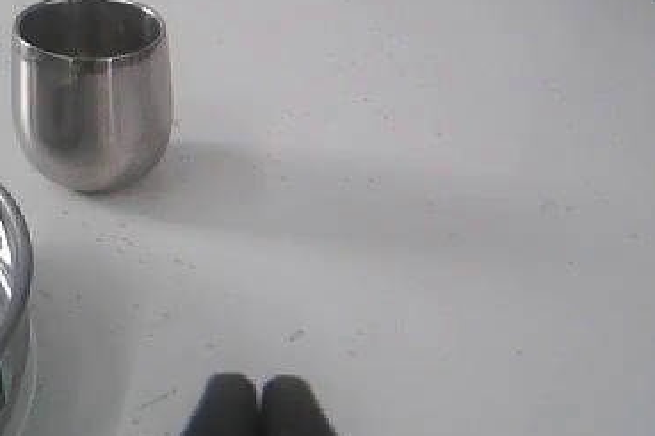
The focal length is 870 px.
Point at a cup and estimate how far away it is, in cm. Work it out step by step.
Location: (93, 95)
Edge pixels: (13, 93), (171, 93)
Apparent size = 171 - 13 = 158 px
Actual size: about 7.1 cm
Distance from the camera = focal length * actual size / apparent size = 870 * 7.1 / 158 = 39.1 cm
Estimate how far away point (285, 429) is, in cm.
9.9
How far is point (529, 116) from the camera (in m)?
0.50
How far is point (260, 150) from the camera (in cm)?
45.1
